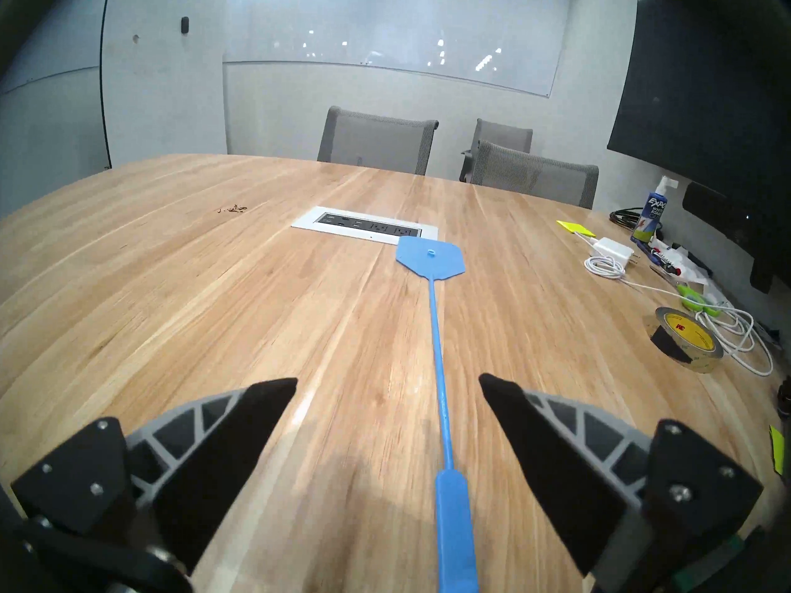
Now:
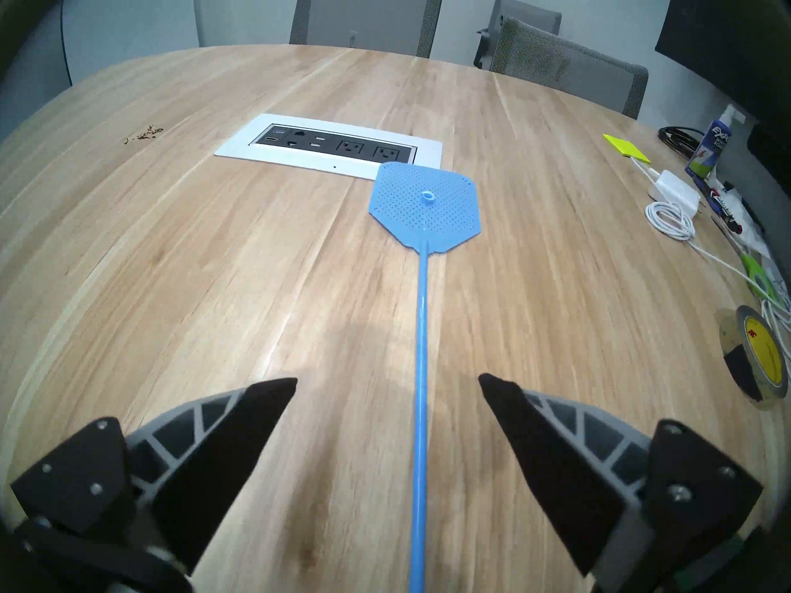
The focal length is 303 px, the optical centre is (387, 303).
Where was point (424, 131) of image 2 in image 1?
[426, 221]
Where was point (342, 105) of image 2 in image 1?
[369, 204]
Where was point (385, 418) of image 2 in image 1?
[417, 344]
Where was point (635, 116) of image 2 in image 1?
[589, 207]
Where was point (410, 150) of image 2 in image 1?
[417, 230]
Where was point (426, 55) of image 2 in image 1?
[423, 173]
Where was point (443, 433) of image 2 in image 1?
[450, 352]
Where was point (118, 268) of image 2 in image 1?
[241, 275]
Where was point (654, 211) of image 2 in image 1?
[591, 263]
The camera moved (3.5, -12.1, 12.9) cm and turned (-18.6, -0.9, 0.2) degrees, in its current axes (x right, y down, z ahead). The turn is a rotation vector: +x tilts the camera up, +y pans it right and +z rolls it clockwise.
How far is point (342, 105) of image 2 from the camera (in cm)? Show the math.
In image 1: (369, 204)
Lens distortion: too large to triangulate
Depth by eye ≈ 42.2 cm
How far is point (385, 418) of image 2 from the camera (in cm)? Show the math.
In image 1: (417, 344)
Lens distortion: small
Corrected for the turn = (417, 344) rotated by (18.6, 0.9, -0.2) degrees = (422, 245)
Disparity in y = 245 − 418 = -173 px
Pixels from centre = 245 − 303 = -58 px
Depth = (focal length × move down − pixels from centre × move ahead) / disparity = (303 × (-12.1) − (-58) × 12.9) / (-173) = (-3666.3 − (-748.2)) / (-173) = -2918.1 / (-173) = 16.9 cm
